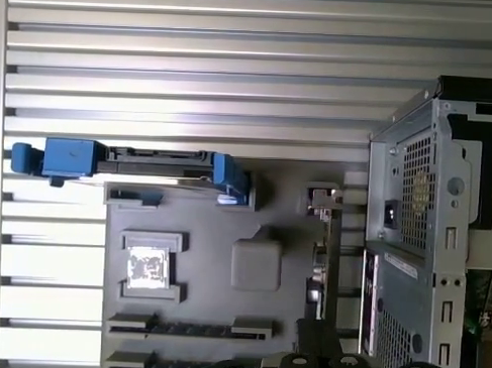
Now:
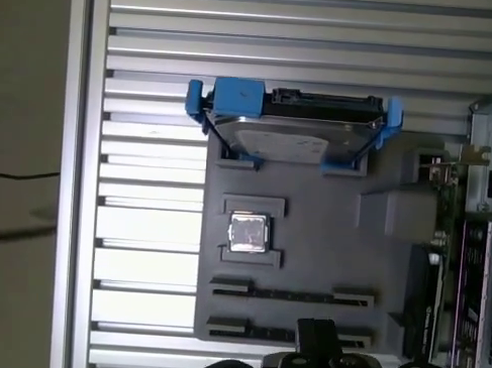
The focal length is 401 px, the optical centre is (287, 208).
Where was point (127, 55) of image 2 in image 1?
[29, 93]
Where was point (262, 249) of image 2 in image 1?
[162, 284]
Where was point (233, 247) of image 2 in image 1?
[133, 283]
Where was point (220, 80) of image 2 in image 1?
[53, 140]
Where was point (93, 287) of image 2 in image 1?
out of view
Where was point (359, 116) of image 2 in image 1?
[190, 171]
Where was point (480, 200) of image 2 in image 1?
[380, 227]
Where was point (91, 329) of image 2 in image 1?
out of view
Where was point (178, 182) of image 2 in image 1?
[81, 219]
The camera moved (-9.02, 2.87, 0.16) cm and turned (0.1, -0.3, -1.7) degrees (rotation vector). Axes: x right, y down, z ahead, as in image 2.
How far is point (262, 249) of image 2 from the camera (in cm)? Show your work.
Match in image 1: (162, 284)
Lens distortion: small
Without the rotation = (162, 284) rotated by (-0.1, 0.3, 1.7) degrees = (162, 281)
Shift in x = 162 - 262 = -100 px
Pixels from centre = 162 - 287 = -125 px
Depth = (focal length * move right - pixels from centre * move ahead) / shift = (401 * (-9.02) - (-125) * 0.16) / (-100) = (-3617.02 - (-20)) / (-100) = -3597.02 / (-100) = 36.0 cm
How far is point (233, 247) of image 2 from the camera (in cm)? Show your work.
Match in image 1: (133, 283)
Lens distortion: small
Without the rotation = (133, 283) rotated by (-0.1, 0.3, 1.7) degrees = (133, 279)
Shift in x = 133 - 233 = -100 px
Pixels from centre = 133 - 287 = -154 px
Depth = (focal length * move right - pixels from centre * move ahead) / shift = (401 * (-9.02) - (-154) * 0.16) / (-100) = (-3617.02 - (-24.64)) / (-100) = -3592.38 / (-100) = 35.9 cm
